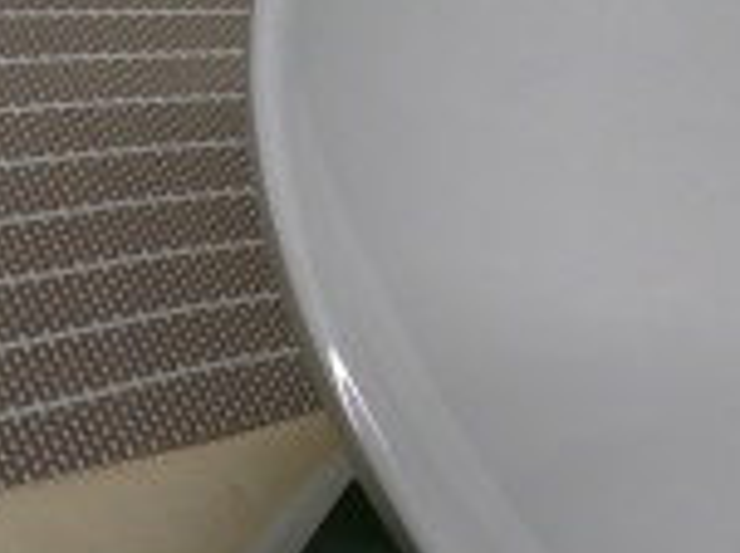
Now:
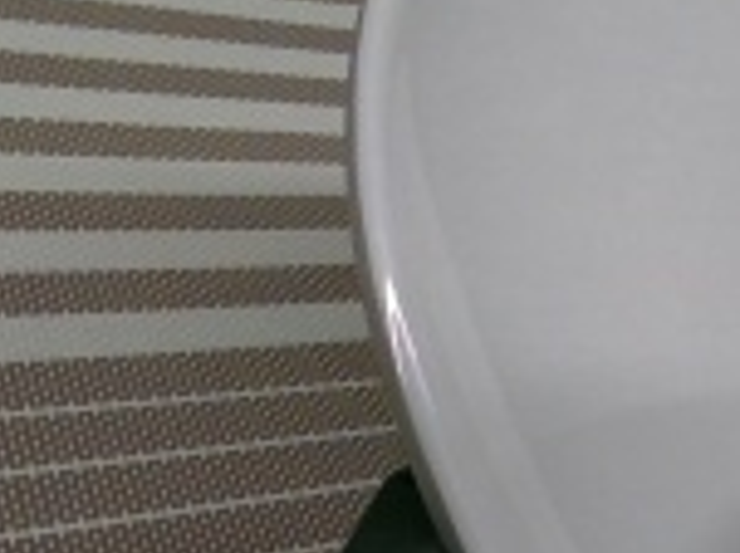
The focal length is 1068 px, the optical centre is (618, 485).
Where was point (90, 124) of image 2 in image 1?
out of view
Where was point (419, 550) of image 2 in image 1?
on the gripper
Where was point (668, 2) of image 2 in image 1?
out of view
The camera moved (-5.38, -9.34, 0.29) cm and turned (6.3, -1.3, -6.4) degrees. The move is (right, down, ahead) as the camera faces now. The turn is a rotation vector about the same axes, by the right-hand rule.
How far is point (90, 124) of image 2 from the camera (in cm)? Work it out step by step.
In image 1: out of view, so can't triangulate
Depth by eye ≈ 24.3 cm
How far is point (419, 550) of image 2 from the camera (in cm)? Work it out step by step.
In image 1: it moves with the camera, so can't triangulate
Depth by eye ≈ 8.3 cm
